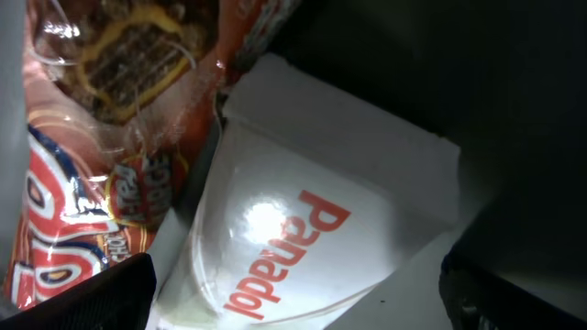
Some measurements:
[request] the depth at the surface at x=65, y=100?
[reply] Approximately 6.4 centimeters.
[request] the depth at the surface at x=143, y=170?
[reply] Approximately 7.2 centimeters.
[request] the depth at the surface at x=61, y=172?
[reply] Approximately 7.0 centimeters.
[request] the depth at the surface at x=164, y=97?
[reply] Approximately 6.3 centimeters.
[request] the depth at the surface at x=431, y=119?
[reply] Approximately 7.0 centimeters.
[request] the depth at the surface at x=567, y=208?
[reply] Approximately 7.6 centimeters.
